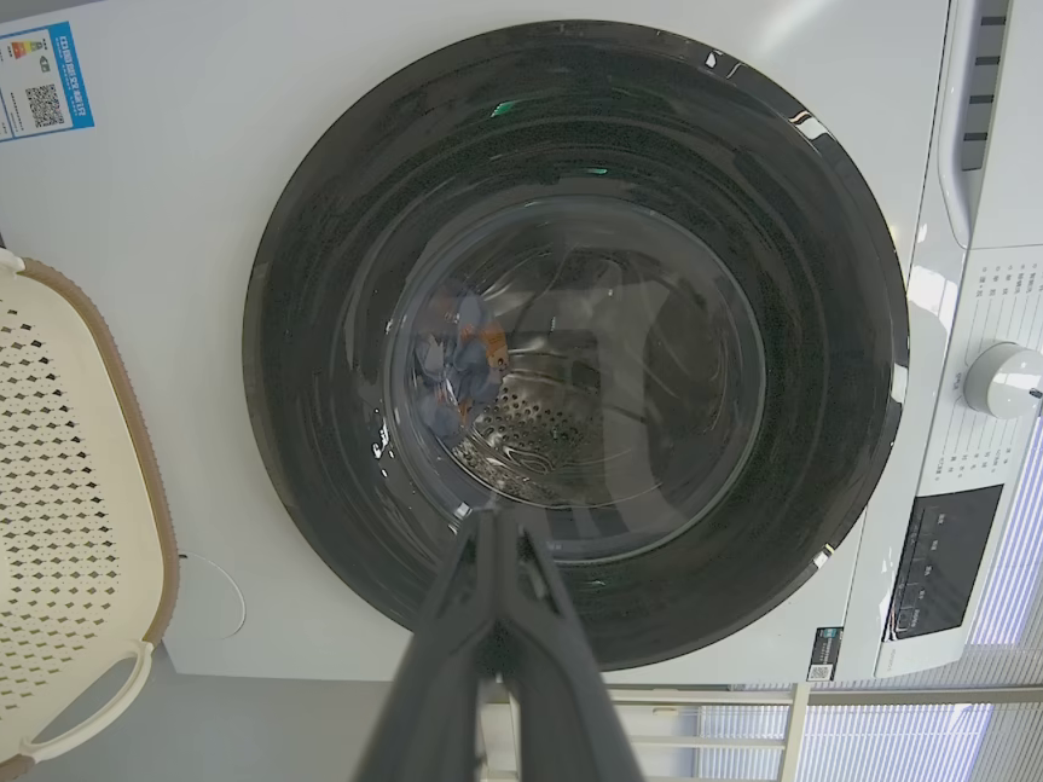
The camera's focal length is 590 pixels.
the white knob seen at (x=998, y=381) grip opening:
5.3 cm.
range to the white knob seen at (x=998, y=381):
39.2 cm.
